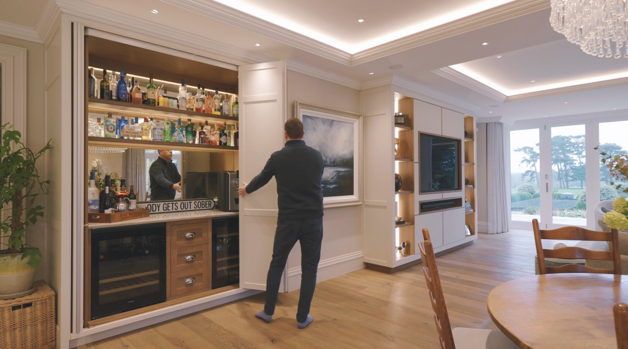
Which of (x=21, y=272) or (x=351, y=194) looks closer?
(x=21, y=272)

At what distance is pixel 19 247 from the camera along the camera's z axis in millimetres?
2393

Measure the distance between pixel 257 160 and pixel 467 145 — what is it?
476 cm

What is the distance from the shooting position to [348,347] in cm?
239

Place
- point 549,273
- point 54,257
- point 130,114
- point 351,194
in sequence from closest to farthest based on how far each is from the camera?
1. point 549,273
2. point 54,257
3. point 130,114
4. point 351,194

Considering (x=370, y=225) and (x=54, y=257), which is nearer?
(x=54, y=257)

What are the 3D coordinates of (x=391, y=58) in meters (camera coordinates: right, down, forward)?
(0.85, -1.27, 3.64)

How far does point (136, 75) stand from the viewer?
3.24 meters

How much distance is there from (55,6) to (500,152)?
7.87m

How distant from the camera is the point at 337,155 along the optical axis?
412 centimetres

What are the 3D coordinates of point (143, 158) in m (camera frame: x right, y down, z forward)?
(-1.67, -0.15, 3.23)

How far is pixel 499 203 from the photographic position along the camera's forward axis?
7.41 metres

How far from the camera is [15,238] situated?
96.3 inches

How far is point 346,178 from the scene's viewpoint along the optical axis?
13.9 feet

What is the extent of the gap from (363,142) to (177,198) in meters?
2.44

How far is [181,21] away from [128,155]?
134cm

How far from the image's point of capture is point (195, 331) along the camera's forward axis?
2666 millimetres

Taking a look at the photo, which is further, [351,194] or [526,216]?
[526,216]

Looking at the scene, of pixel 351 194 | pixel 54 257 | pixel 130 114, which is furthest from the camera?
pixel 351 194

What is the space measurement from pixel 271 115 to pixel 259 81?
370 mm

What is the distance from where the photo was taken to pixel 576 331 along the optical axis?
109 centimetres

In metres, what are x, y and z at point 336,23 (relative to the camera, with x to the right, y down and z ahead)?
(0.22, -1.49, 3.27)

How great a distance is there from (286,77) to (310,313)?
89.8 inches
